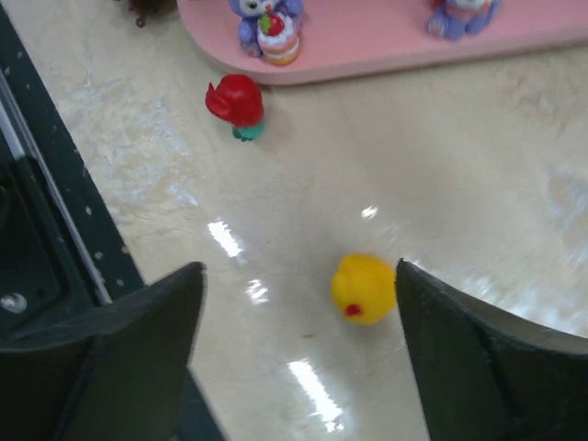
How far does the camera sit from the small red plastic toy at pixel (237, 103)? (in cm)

22.6 centimeters from the camera.

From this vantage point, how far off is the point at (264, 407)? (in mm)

It's 228 millimeters away.

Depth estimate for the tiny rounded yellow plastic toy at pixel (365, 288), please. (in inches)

7.2 inches.

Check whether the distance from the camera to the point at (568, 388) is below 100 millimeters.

yes

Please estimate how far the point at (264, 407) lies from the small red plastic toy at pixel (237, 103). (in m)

I get 0.193 meters.

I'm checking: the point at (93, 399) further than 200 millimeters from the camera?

no

